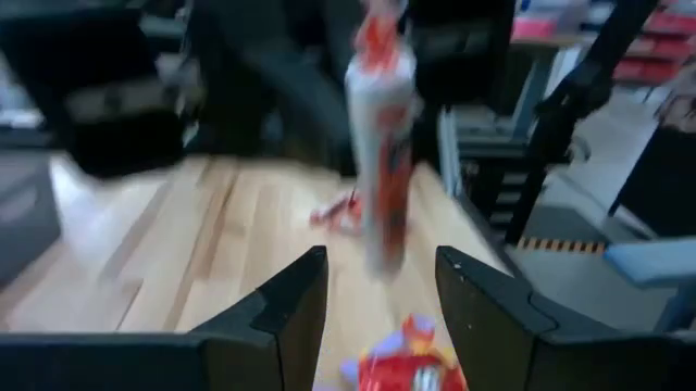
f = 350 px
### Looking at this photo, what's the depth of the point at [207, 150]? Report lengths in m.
Roughly 0.579 m.

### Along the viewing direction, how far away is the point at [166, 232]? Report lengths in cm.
Roughly 38.6 cm.

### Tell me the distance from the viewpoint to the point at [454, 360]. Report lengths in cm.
Roughly 24.1 cm.

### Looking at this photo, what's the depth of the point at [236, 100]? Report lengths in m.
Roughly 0.128 m.

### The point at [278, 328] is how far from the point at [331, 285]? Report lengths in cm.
Roughly 28.5 cm.

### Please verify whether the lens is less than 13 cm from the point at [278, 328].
Yes.

